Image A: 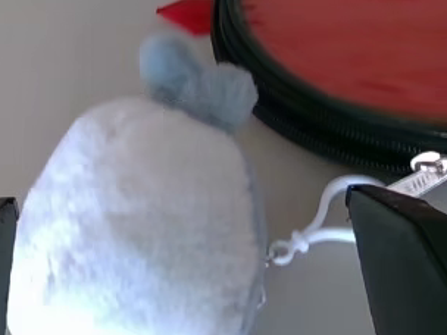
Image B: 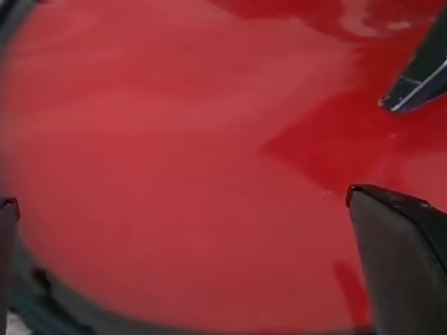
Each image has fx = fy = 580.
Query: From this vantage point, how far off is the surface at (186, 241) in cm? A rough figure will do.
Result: ~16cm.
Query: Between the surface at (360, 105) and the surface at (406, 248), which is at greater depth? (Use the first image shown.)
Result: The surface at (360, 105).
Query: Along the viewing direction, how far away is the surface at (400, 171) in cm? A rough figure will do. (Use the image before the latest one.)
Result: ~22cm.
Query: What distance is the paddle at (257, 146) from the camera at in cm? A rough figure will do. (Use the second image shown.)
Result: ~18cm.
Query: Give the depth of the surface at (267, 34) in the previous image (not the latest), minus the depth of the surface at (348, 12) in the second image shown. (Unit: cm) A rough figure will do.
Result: 6cm.
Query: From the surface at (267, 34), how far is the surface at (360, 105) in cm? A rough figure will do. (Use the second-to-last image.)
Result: ~6cm.
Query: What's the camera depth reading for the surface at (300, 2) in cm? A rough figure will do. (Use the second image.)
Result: ~21cm.
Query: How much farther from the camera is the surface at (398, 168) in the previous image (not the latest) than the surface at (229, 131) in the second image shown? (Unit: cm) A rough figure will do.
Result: 3cm.
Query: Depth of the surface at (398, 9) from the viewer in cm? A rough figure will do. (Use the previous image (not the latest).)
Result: ~27cm.
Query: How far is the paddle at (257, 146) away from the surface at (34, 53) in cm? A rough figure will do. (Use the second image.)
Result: ~8cm.
